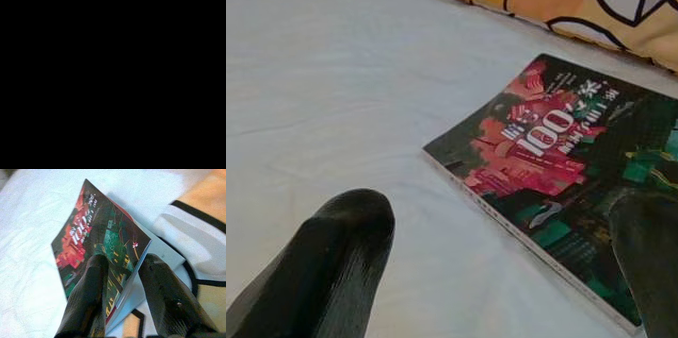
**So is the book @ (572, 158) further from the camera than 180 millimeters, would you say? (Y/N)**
Y

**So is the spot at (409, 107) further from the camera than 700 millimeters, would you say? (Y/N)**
N

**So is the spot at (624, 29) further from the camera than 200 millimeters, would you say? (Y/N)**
Y

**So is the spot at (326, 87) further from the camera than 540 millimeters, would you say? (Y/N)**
N

